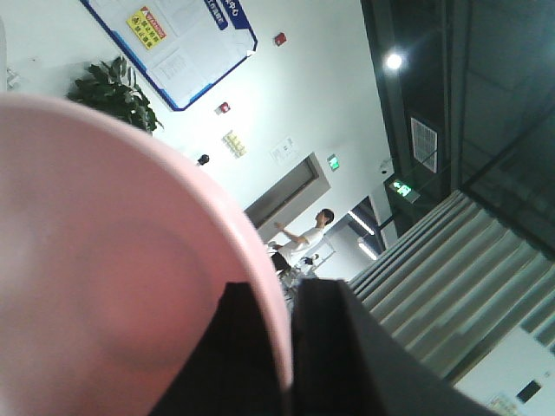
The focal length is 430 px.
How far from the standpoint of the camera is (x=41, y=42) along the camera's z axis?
240.7 centimetres

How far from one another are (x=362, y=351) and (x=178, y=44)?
9.856 feet

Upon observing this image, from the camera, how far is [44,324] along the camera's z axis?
5.94 inches

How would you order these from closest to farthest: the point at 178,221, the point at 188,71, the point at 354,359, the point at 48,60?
1. the point at 354,359
2. the point at 178,221
3. the point at 48,60
4. the point at 188,71

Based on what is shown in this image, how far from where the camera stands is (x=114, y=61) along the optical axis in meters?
2.681

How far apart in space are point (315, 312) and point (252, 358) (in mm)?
20

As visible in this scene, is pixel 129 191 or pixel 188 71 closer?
pixel 129 191

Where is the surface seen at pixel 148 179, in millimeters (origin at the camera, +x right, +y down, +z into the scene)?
(-39, -6, 131)

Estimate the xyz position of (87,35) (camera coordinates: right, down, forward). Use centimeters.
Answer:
(-109.6, -94.6, 251.4)

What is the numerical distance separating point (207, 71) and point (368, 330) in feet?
10.362

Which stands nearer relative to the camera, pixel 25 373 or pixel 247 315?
pixel 247 315

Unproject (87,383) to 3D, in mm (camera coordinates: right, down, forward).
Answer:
(-66, 66, 153)

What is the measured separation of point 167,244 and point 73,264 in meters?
0.036

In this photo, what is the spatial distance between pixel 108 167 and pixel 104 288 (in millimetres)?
52

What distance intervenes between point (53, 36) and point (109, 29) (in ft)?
1.018

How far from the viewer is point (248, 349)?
0.291 ft

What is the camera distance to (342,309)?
0.101m

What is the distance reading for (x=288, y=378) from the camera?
8.7 cm

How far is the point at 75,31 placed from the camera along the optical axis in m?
2.466

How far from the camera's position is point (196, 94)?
3.123 metres

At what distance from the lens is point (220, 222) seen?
94 mm

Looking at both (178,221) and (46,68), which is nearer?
(178,221)

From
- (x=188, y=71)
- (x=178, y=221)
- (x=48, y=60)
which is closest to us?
(x=178, y=221)
